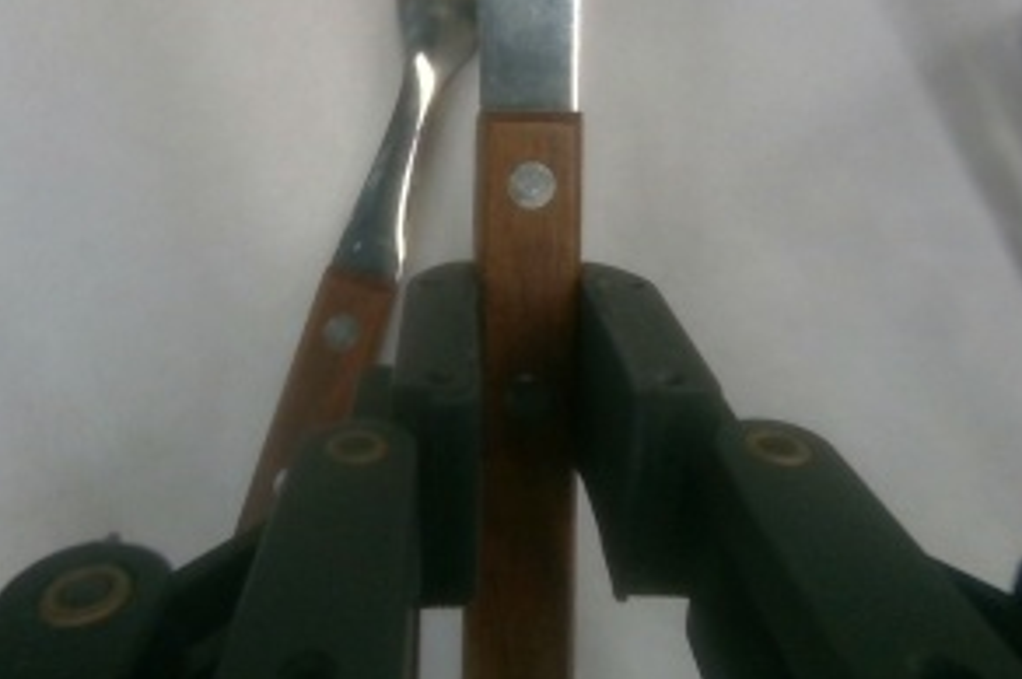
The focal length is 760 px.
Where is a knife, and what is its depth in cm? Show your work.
Position in the image: (526, 173)
Edges: (480, 272), (578, 273)
Size in the image = √((578 - 480)² + (273 - 272)²) = 98 px
True size ≈ 1.1 cm
Depth = focal length × true size / size in the image = 760 × 1.1 / 98 = 8.5 cm
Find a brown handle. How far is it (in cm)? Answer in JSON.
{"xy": [337, 351], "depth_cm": 13.1}
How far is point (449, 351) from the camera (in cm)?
7.6
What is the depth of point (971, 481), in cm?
13.9
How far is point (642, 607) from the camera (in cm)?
13.3
